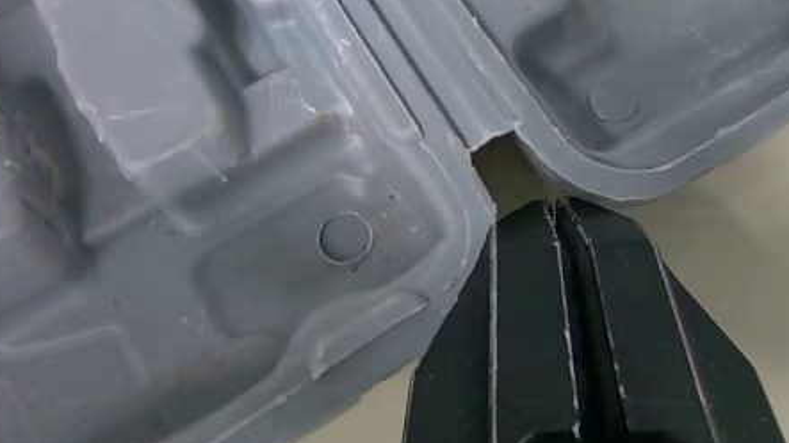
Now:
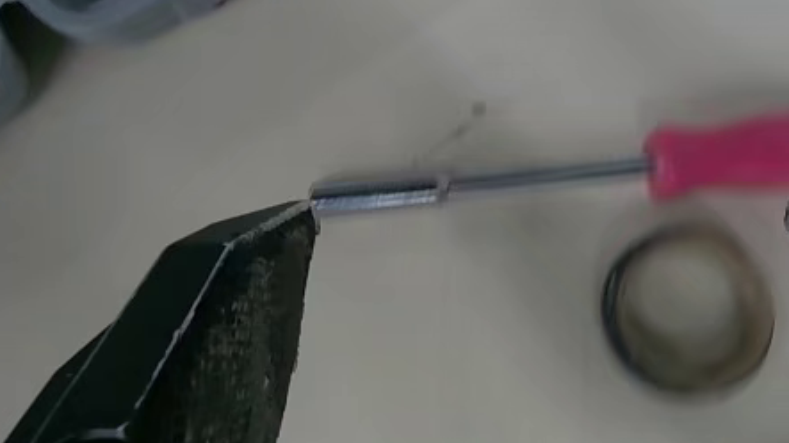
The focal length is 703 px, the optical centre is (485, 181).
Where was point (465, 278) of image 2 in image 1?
out of view
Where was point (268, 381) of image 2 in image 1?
on the gripper
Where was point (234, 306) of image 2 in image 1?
on the gripper
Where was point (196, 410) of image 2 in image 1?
on the gripper
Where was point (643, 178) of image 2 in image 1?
out of view
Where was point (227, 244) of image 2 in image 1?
on the gripper
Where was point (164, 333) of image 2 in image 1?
on the gripper
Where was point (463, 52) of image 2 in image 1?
out of view
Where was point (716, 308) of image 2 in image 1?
out of view
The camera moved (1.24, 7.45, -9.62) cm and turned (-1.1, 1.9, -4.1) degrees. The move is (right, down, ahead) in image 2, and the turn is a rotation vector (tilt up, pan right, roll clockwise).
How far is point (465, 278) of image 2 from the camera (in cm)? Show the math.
Same point in image 1: out of view, so can't triangulate
Depth by eye ≈ 17.2 cm
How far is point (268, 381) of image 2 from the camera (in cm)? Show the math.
Same point in image 1: it moves with the camera, so can't triangulate
Depth by eye ≈ 8.0 cm
